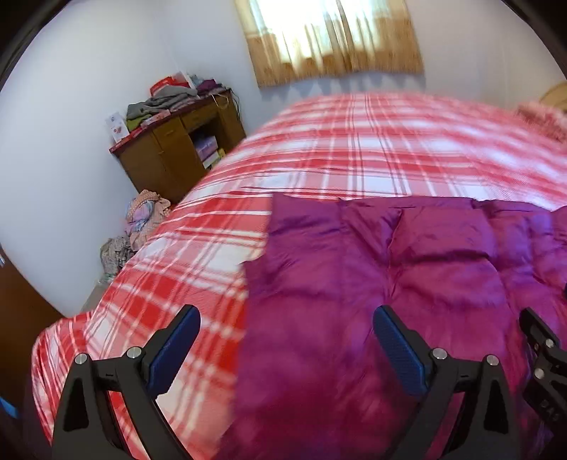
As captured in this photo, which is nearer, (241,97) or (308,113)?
(308,113)

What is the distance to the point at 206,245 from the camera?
0.872ft

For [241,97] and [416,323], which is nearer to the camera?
[416,323]

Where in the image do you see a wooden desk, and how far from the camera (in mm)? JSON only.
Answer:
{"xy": [177, 151], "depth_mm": 1370}

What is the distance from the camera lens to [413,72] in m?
1.219

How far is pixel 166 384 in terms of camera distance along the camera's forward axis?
63 mm

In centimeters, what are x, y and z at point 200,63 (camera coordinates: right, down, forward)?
(-95.0, -194.1, 164.8)

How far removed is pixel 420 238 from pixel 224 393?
7.83 inches

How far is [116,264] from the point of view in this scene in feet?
4.055

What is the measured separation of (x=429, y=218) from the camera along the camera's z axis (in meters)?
0.174

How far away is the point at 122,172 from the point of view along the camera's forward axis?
1395mm

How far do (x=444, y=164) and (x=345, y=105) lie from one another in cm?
55.8

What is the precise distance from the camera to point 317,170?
1.102 ft

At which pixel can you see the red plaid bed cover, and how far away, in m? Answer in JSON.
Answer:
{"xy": [354, 149], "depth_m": 0.367}

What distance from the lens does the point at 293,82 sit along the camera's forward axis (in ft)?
5.564

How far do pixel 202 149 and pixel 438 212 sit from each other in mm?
1945

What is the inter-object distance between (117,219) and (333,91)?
7.213 feet

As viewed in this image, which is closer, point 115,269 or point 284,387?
point 284,387

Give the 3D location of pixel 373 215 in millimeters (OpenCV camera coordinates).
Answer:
(78, -24, 191)
